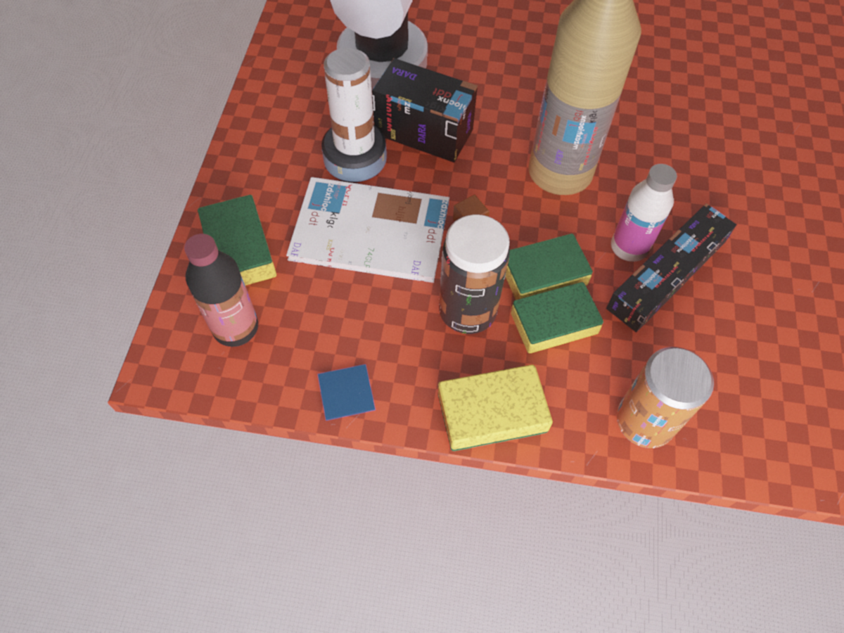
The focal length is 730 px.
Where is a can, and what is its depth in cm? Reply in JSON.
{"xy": [349, 100], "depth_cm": 86.1}
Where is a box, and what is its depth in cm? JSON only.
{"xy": [424, 109], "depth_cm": 92.9}
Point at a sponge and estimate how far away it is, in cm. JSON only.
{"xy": [239, 236], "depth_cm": 88.3}
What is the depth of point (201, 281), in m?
0.739
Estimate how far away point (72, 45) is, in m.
2.234
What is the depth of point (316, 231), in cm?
91.9
